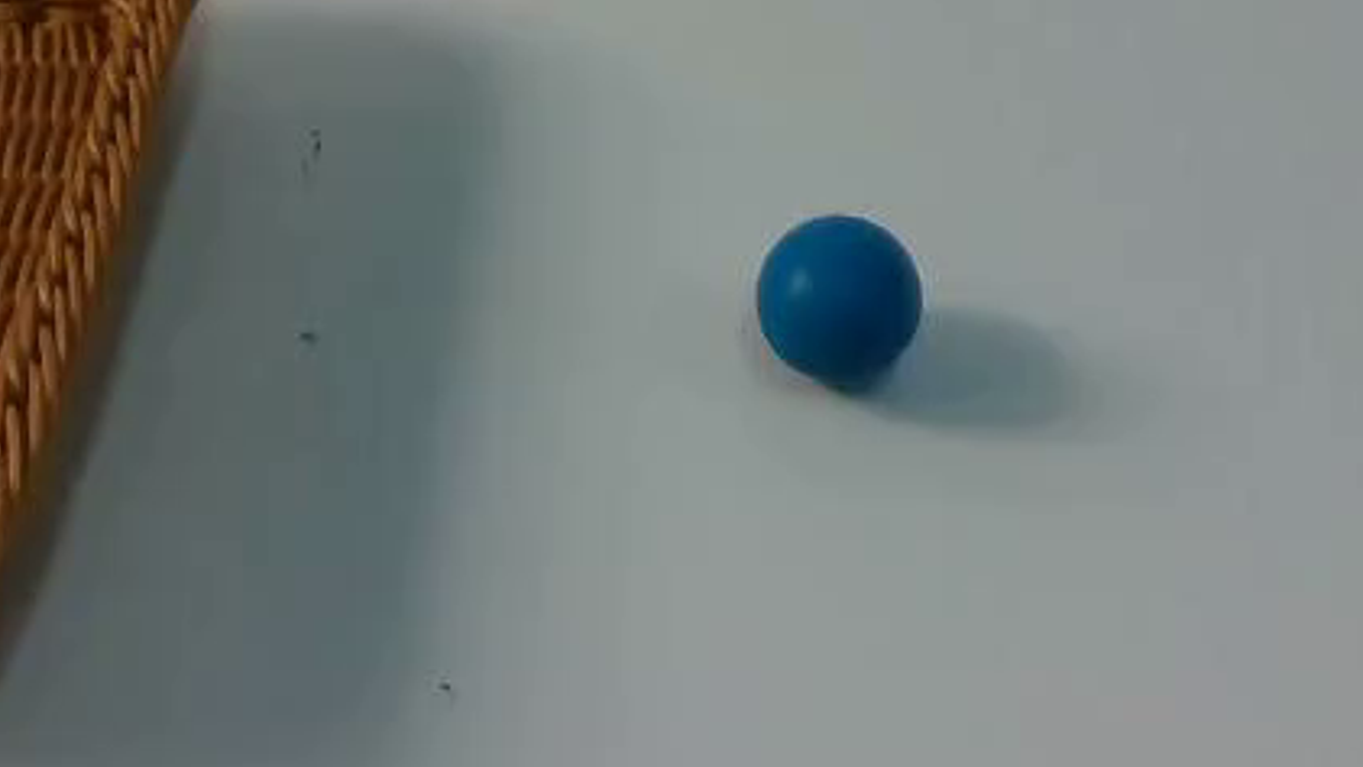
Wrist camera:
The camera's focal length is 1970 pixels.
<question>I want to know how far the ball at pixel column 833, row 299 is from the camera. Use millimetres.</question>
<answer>About 482 millimetres.</answer>
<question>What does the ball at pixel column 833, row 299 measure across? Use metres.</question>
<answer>About 0.043 metres.</answer>
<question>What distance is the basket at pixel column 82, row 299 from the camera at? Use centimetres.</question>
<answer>About 44.4 centimetres.</answer>
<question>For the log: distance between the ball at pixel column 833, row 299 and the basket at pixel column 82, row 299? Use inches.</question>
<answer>About 7.0 inches.</answer>
